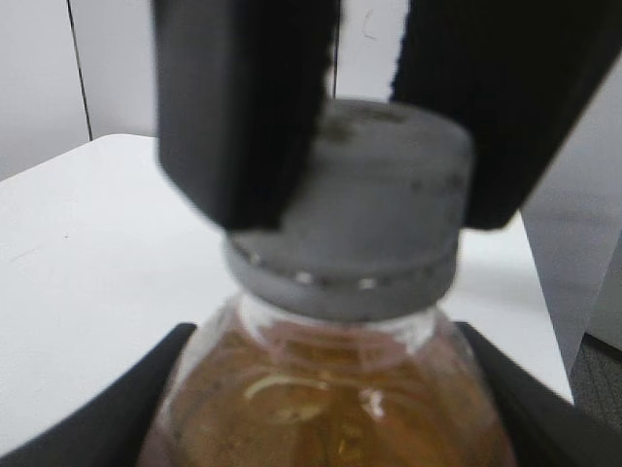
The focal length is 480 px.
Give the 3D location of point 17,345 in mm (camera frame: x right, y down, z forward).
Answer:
(-191, 83, 313)

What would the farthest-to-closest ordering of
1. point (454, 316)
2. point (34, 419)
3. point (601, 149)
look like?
1. point (601, 149)
2. point (454, 316)
3. point (34, 419)

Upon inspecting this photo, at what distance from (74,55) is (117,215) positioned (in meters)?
0.293

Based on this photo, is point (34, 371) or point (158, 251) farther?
point (158, 251)

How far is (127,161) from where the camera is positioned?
0.613 m

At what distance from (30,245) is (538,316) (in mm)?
426

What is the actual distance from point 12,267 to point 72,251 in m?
0.046

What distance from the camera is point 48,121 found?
641 millimetres

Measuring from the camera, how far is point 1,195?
51.4 centimetres

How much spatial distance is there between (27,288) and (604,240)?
65.8 centimetres

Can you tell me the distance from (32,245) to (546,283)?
2.081 ft

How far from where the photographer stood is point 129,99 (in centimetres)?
68.0

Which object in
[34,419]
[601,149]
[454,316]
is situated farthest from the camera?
[601,149]

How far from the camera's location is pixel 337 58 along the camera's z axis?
62.4cm

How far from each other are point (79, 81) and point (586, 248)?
0.725m

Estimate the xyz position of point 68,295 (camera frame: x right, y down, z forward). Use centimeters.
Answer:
(-18.3, 5.9, 36.4)

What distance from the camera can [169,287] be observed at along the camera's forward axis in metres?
0.379

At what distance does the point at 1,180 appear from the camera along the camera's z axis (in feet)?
1.939

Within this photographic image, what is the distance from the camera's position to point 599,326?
1.233 m

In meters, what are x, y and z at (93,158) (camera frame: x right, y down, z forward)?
(-0.279, -0.076, 0.619)

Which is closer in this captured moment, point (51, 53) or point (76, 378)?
point (76, 378)

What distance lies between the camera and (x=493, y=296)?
15.06 inches
